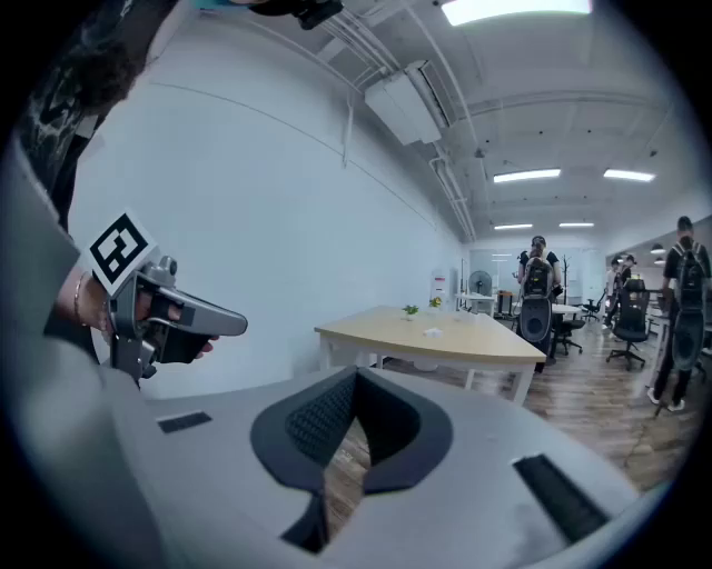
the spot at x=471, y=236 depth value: 199.9 inches
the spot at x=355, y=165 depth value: 60.7 inches
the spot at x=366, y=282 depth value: 65.7 inches
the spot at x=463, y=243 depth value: 213.0 inches
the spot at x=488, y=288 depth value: 174.6 inches
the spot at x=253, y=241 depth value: 35.2 inches
